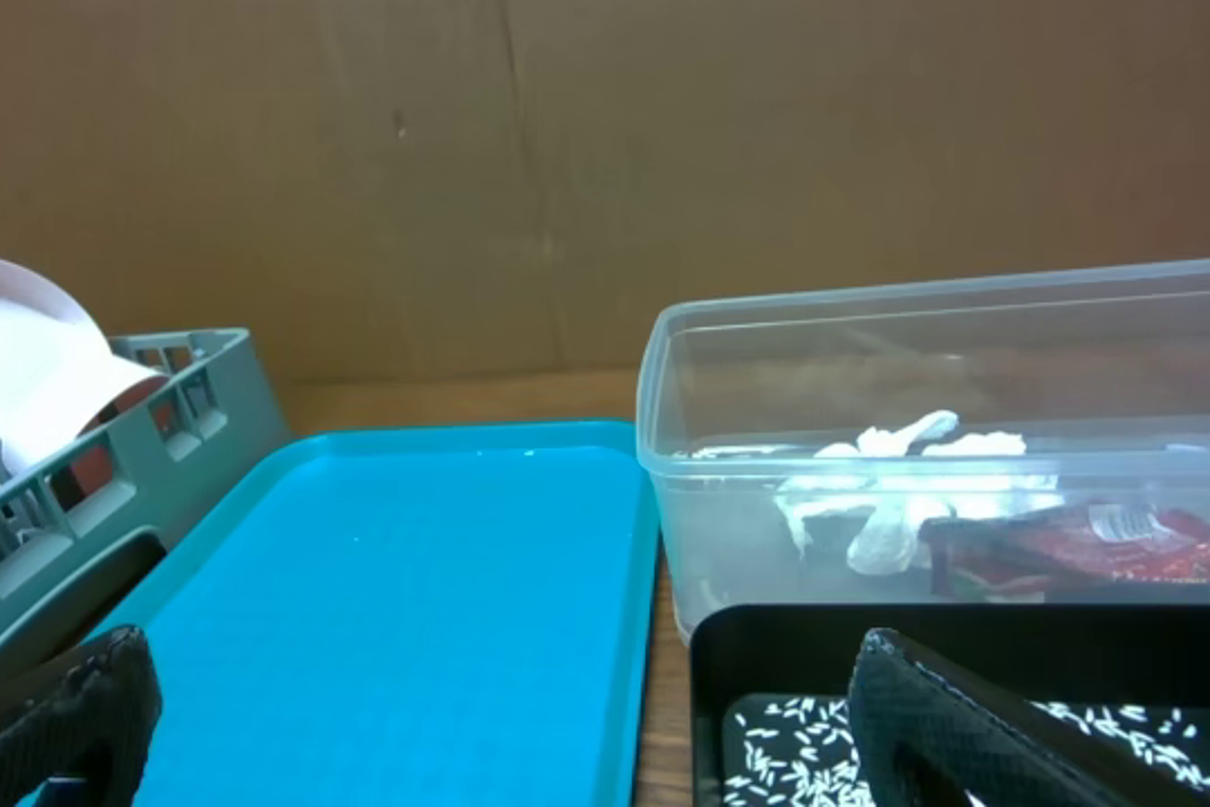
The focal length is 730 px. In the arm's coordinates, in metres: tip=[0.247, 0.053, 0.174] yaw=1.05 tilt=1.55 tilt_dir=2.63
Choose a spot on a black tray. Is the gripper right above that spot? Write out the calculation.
Black tray: at (1112, 657)
Where the gripper would land: below the image
Gap right in the image ≈ 0.200 m
Gap up in the image ≈ 0.132 m
Image right, in the arm's axes = (cos(yaw), sin(yaw)) = (cos(1.05), sin(1.05)) = (0.498, 0.867)
Image up, in the arm's axes = (-sin(yaw), cos(yaw)) = (-0.867, 0.498)
Move = gap right × image right + gap up × image up = 0.200 × (0.498, 0.867) + 0.132 × (-0.867, 0.498) = (-0.015, 0.239) m
Target = tip + move = (0.247, 0.053) + (-0.015, 0.239) = (0.232, 0.292) m
Length of the move = √((-0.015)² + 0.239²) = 0.239 m
Lined up (within 0.02 m)? 0.239 ≥ 0.02, so no
